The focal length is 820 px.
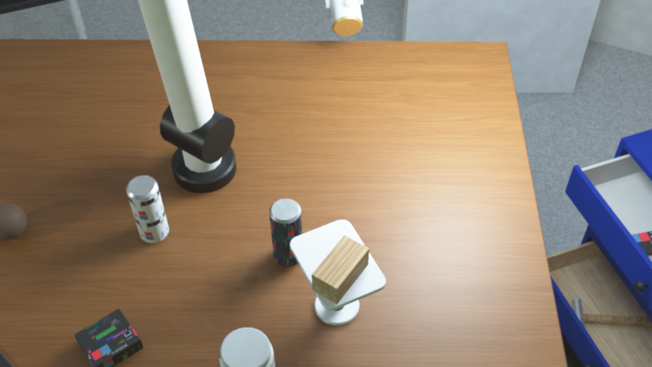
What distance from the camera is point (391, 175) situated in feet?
5.191

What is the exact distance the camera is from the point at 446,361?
1324 millimetres

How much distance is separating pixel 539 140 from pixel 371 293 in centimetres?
180.9

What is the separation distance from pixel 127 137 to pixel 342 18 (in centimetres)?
51.0

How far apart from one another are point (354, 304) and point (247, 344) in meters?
0.241

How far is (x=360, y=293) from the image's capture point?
125.2 centimetres

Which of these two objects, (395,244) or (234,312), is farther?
(395,244)

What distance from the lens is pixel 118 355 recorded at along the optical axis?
131.3cm

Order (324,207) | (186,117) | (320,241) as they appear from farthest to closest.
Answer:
(324,207)
(186,117)
(320,241)

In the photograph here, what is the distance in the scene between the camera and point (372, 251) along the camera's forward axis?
1.466 metres

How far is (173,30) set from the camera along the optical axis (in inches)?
50.01

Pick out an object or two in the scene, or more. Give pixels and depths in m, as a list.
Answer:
- ball [12,221]: 1.450 m
- can [284,229]: 1.358 m
- block [340,269]: 1.229 m

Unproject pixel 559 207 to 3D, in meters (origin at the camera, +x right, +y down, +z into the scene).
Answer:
(0.770, 0.080, 2.699)

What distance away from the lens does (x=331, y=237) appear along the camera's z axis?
1323mm

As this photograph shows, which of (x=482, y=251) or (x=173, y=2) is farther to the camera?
(x=482, y=251)

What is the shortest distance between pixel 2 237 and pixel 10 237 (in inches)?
0.53

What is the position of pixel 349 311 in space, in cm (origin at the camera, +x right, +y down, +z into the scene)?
(4.0, 21.5, 137.7)

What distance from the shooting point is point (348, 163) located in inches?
63.16
